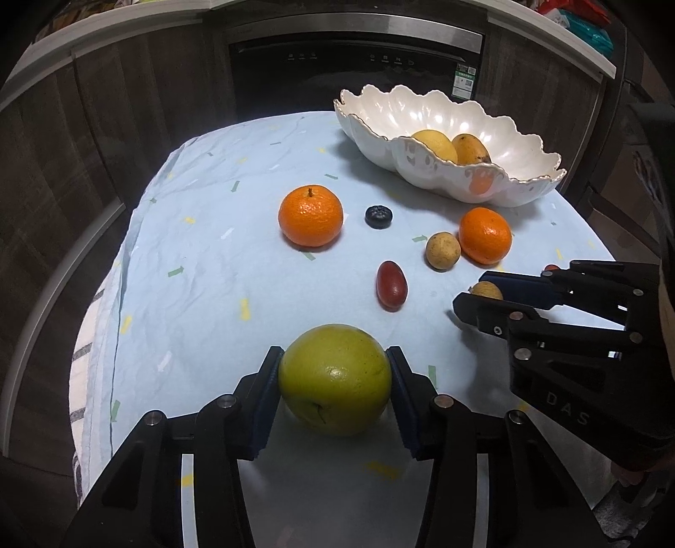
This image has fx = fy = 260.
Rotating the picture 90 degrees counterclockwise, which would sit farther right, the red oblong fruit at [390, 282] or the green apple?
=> the green apple
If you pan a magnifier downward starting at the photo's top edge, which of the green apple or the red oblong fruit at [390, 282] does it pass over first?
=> the red oblong fruit
